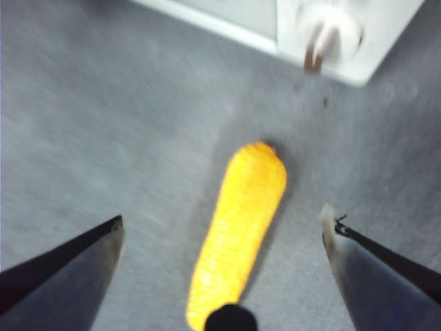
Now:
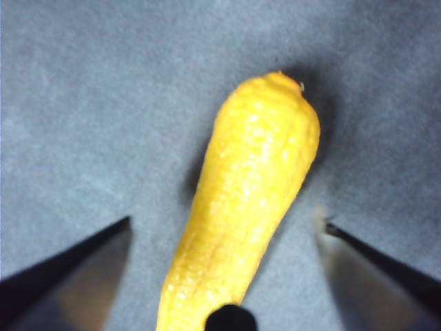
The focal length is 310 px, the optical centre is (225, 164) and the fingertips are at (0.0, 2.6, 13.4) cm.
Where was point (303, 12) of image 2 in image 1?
[275, 114]
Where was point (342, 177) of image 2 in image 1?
[306, 204]
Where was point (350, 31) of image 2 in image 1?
[302, 122]
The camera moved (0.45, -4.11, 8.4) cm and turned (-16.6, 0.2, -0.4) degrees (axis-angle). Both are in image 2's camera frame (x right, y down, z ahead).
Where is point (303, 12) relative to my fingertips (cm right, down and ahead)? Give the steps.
Same point in image 1: (275, 114)
Lens distortion: small
Without the rotation = (275, 114) rotated by (16.6, -0.2, 0.4) degrees = (279, 15)
Shift in x = 279 − 303 = -24 px
Pixels from centre = 279 − 225 = 54 px
Depth = (focal length × move right − pixels from centre × move ahead) ÷ shift = (310 × 0.45 − 54 × 8.4) ÷ (-24) = (139.5 − 453.6) ÷ (-24) = -314.1 ÷ (-24) = 13.1 cm
Right of the camera = (x − centre x) × depth ÷ focal length = (303 − 225) × 13.1 ÷ 310 = 3.3 cm
Down from the camera = (y − centre y) × depth ÷ focal length = (12 − 164) × 13.1 ÷ 310 = -6.4 cm
From the fingertips = (right, down, depth) − fingertips = (3.3, -6.4, 13.1) − (0.0, 2.6, 13.4) = (3.3, -9.0, -0.3) cm
Is that point where the fingertips would close? no
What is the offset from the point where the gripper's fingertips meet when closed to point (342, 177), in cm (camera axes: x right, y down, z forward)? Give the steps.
Same point in image 1: (306, 204)
Lens distortion: small
Without the rotation = (306, 204) rotated by (16.6, -0.2, 0.4) degrees = (305, 114)
Shift in y = 114 − 177 = -63 px
Pixels from centre = 114 − 164 = -50 px
Depth = (focal length × move down − pixels from centre × move ahead) ÷ shift = (310 × (-4.11) − (-50) × 8.4) ÷ (-63) = (-1274.1 − (-420)) ÷ (-63) = -854.1 ÷ (-63) = 13.6 cm
Right of the camera = (x − centre x) × depth ÷ focal length = (342 − 225) × 13.6 ÷ 310 = 5.1 cm
Down from the camera = (y − centre y) × depth ÷ focal length = (177 − 164) × 13.6 ÷ 310 = 0.6 cm
From the fingertips = (right, down, depth) − fingertips = (5.1, 0.6, 13.6) − (0.0, 2.6, 13.4) = (5.1, -2.0, 0.2) cm
Is that point where the fingertips would close? no
